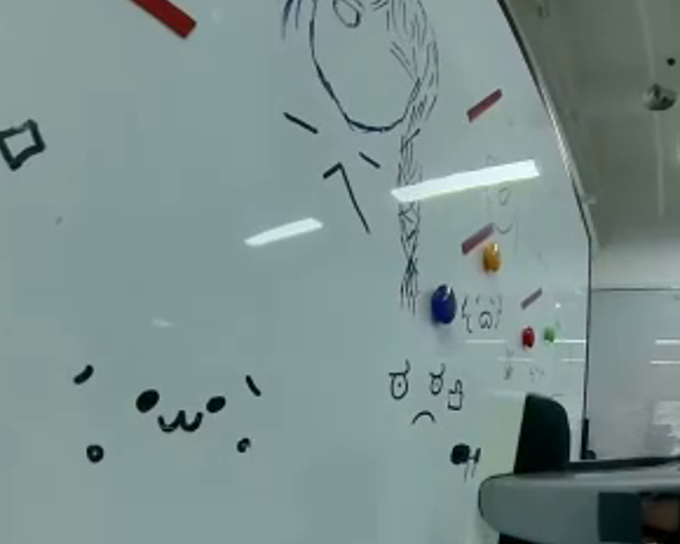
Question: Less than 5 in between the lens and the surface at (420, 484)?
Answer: No.

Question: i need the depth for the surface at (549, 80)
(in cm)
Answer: 203.4

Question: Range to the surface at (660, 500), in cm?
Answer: 6.6

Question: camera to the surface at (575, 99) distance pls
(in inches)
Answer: 89.5

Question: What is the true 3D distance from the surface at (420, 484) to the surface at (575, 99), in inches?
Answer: 117.9

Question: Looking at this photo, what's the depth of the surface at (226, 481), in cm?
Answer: 13.1

